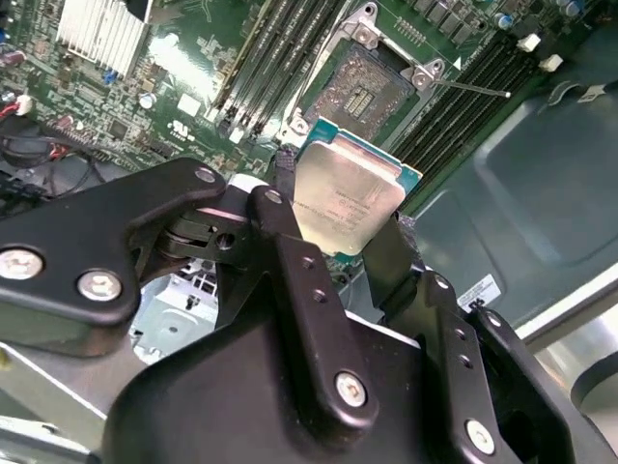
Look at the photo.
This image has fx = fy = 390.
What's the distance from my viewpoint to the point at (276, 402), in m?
0.061 metres.
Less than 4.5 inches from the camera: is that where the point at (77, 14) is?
No.
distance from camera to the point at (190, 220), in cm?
9.8 centimetres.
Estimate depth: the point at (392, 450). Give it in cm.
6.4 centimetres.
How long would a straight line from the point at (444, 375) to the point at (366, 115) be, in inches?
8.4 inches.
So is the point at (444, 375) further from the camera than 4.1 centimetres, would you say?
Yes.
